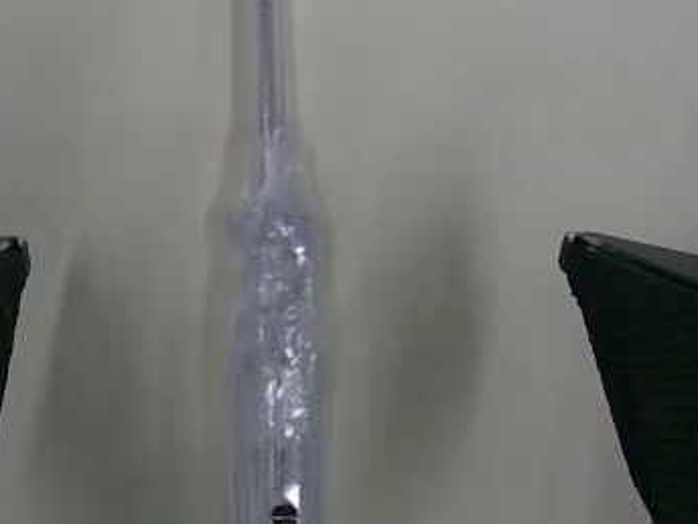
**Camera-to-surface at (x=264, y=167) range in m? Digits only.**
0.123

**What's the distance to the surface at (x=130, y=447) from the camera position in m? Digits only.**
0.118

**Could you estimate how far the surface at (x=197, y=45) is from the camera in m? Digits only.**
0.123

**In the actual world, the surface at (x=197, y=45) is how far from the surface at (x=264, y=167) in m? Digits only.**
0.023

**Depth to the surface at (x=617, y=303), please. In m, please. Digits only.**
0.094

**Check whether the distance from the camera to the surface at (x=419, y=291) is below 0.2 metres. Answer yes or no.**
yes

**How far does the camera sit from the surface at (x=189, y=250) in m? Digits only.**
0.121

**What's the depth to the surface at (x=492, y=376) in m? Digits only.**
0.126

